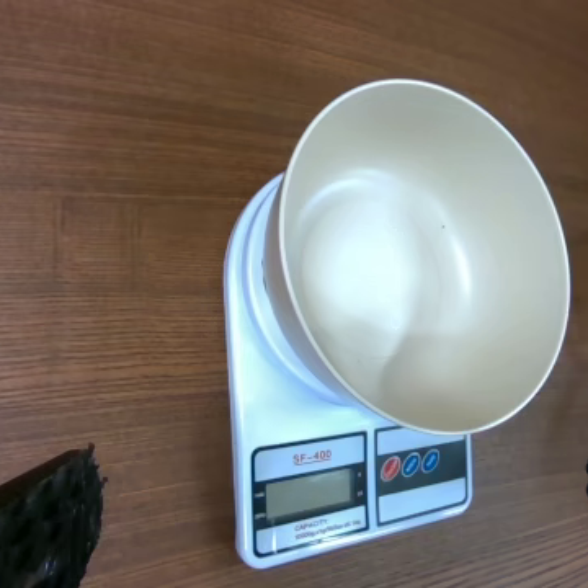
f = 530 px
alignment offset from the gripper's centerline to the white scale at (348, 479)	Left 0.5 cm; down 14.9 cm.
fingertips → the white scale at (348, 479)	21.0 cm.
